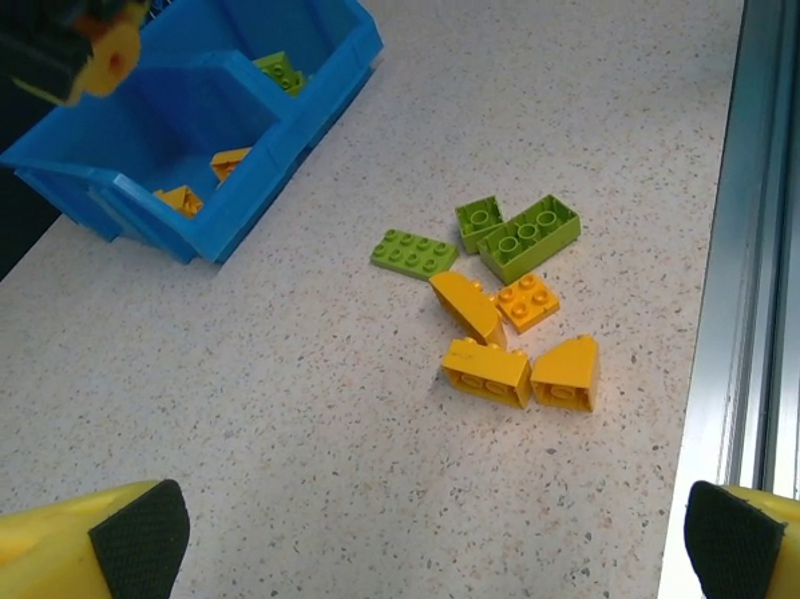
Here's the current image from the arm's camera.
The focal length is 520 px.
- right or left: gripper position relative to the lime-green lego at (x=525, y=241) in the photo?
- left
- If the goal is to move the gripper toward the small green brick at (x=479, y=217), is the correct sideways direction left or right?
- right
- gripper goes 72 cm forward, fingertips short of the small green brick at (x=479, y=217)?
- no
